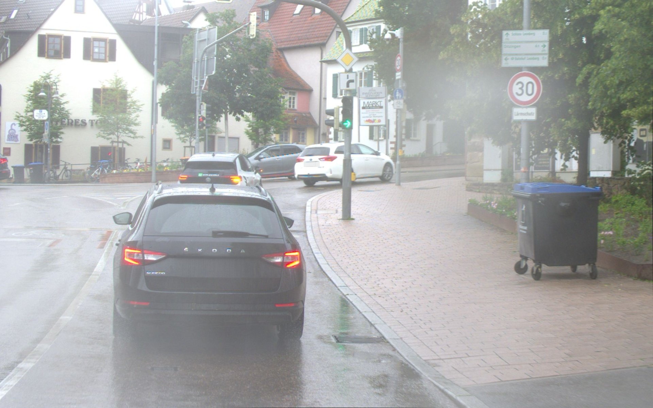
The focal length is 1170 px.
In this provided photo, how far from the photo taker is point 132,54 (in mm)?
66849

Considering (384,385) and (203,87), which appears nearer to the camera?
(384,385)

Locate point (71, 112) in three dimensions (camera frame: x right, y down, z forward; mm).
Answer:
(-13724, -4716, 63275)

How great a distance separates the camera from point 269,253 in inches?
385

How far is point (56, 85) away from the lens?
63099 millimetres

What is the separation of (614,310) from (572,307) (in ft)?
2.15

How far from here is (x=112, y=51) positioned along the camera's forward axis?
7051 cm

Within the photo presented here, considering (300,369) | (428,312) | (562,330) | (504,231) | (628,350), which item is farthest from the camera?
(504,231)

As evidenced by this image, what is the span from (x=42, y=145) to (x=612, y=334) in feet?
189

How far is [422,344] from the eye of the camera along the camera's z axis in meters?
11.1

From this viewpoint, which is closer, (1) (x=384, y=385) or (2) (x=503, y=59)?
(1) (x=384, y=385)

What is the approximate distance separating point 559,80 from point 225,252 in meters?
15.8

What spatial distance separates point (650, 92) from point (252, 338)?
28.4 ft

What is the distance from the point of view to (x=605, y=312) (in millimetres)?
12614

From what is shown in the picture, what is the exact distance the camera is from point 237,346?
976 centimetres

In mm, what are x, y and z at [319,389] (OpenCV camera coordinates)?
(-37, 1454, 8982)

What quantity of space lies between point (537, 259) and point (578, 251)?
1055 millimetres

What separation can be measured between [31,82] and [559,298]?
55108mm

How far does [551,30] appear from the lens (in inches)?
952

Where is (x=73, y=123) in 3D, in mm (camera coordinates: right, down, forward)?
(-14151, -4255, 65771)

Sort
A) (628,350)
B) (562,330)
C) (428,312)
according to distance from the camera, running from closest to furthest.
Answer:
(628,350)
(562,330)
(428,312)

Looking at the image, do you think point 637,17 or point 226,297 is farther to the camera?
point 637,17

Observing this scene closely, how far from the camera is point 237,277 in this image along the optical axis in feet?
32.1
